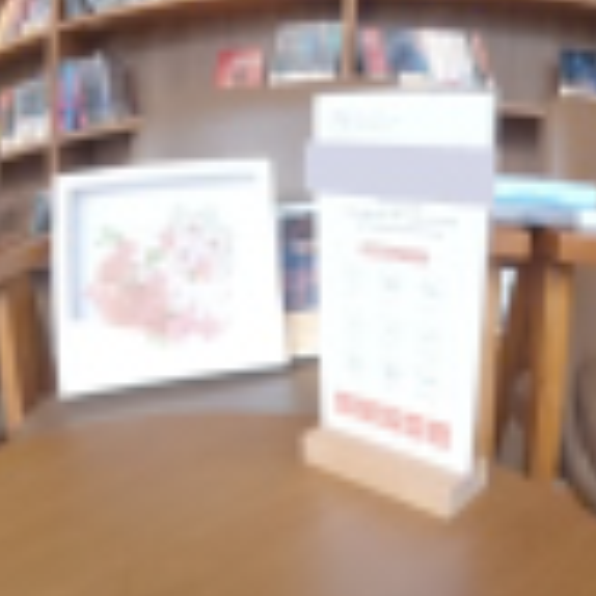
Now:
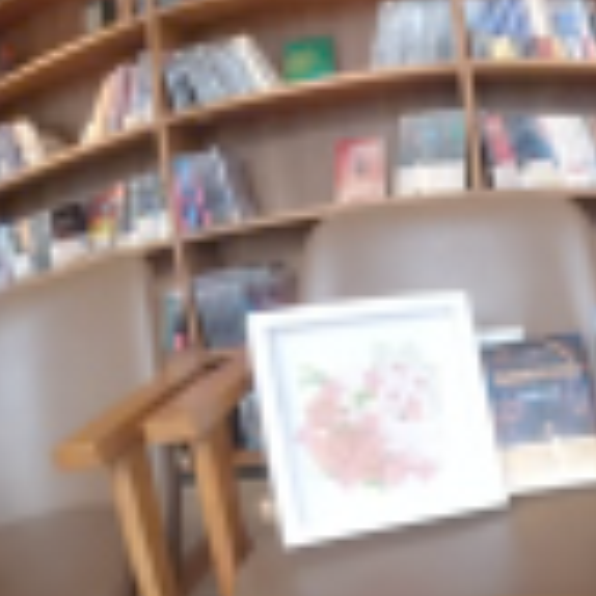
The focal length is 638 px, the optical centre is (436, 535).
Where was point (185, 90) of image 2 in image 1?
[82, 0]
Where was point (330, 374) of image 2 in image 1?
[127, 234]
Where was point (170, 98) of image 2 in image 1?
[67, 6]
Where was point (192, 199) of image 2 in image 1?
[72, 102]
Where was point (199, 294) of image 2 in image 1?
hidden
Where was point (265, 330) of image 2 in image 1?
[69, 191]
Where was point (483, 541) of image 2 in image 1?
[258, 396]
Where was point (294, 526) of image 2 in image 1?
[72, 376]
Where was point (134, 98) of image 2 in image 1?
[34, 7]
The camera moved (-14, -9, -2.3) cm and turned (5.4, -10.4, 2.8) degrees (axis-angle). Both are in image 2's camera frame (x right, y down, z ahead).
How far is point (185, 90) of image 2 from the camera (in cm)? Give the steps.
In image 1: (82, 0)
Lens distortion: too large to triangulate
Depth ≈ 136.9 cm
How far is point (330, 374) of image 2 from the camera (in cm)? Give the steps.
In image 1: (127, 234)
Lens distortion: too large to triangulate
Depth ≈ 76.7 cm
